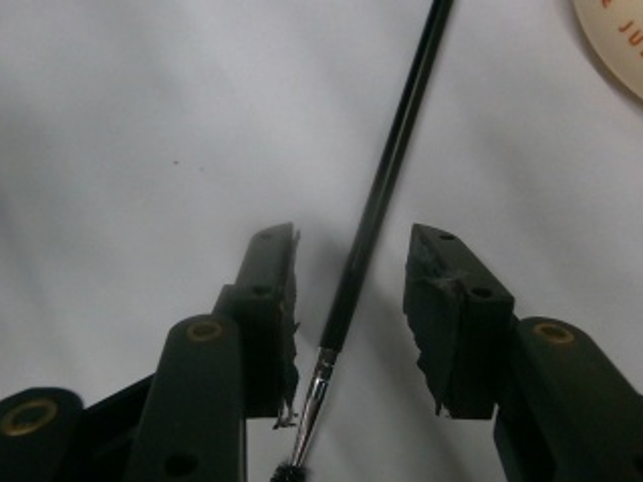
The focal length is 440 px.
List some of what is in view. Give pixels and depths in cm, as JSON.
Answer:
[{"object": "thin brush", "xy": [386, 172], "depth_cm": 12.0}]

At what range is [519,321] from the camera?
2.78 inches

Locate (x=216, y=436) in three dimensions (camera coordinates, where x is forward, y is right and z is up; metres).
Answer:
(0.049, -0.012, -0.022)

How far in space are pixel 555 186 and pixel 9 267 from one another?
15.6 centimetres

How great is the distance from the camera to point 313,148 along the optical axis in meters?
0.124

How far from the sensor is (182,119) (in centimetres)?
12.8

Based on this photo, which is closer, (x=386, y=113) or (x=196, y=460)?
(x=196, y=460)

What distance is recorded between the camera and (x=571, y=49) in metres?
0.123

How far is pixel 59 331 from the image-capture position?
0.121 metres

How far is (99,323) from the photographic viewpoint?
0.120m

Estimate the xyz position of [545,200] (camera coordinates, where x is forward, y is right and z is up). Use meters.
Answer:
(0.117, 0.059, 0.011)

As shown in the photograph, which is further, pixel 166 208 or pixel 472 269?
pixel 166 208

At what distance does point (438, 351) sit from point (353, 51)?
91mm

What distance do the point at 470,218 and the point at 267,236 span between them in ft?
0.187

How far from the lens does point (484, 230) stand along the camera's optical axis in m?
0.117

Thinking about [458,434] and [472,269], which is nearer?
[472,269]

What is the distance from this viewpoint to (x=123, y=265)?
0.122 meters

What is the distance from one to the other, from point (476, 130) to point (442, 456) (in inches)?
3.38
